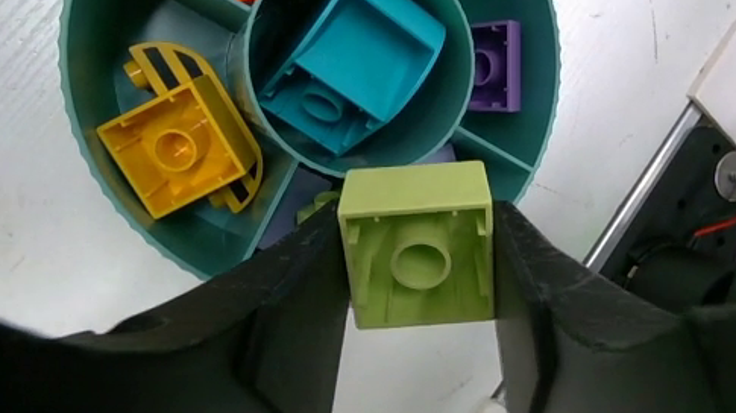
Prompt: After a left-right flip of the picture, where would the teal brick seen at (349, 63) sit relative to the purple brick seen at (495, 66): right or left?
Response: Right

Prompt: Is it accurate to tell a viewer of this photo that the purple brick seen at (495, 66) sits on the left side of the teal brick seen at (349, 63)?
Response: No

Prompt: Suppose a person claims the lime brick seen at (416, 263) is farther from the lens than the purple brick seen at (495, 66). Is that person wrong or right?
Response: Wrong

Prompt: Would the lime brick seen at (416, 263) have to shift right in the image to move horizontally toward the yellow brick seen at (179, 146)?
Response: No

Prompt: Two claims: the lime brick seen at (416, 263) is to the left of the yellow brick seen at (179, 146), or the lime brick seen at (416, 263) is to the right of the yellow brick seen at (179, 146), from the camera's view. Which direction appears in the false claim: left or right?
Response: Left

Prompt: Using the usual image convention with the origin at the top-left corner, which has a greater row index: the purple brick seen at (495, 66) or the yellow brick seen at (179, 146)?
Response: The yellow brick

